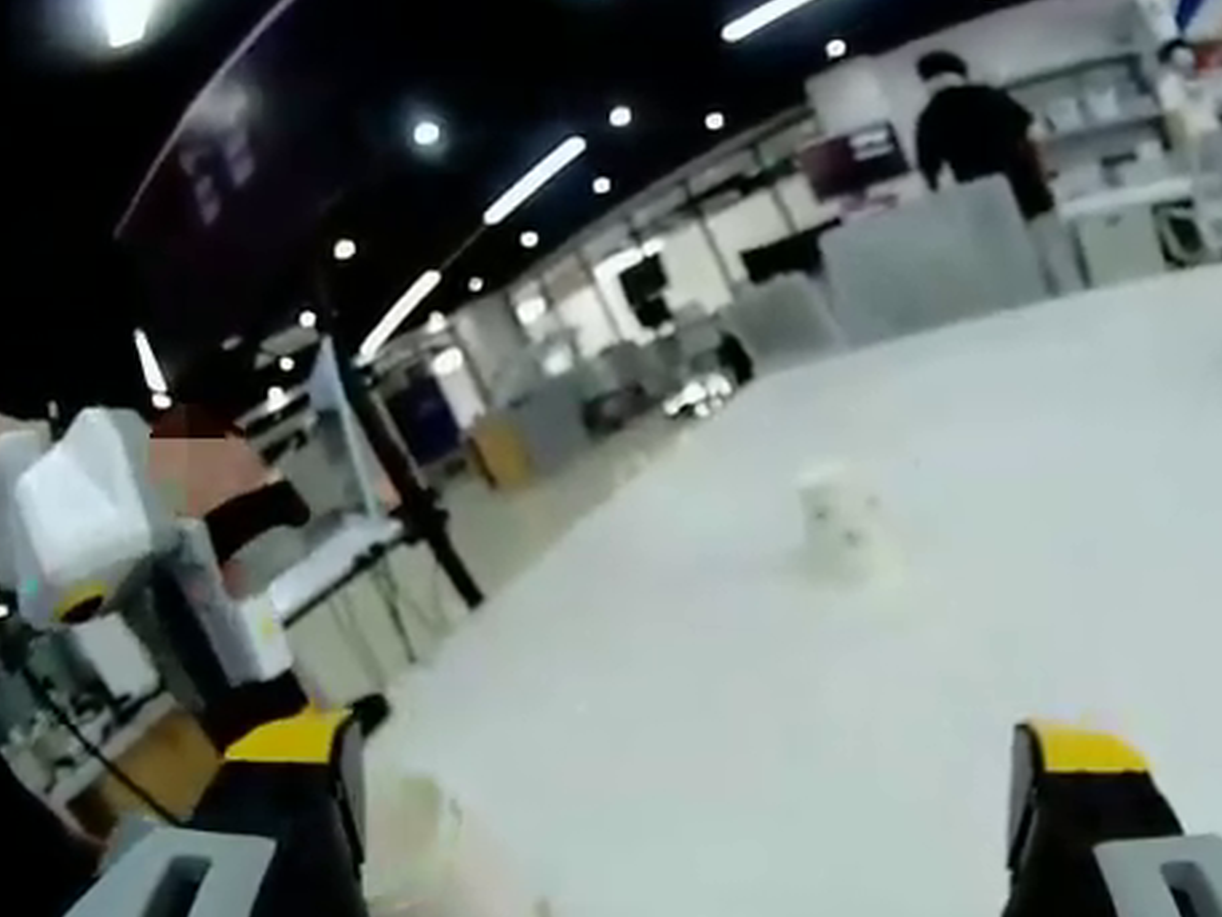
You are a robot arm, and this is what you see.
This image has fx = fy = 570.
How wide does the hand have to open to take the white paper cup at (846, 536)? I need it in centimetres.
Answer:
5.9 centimetres.
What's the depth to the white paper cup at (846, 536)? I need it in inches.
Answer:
15.3 inches.
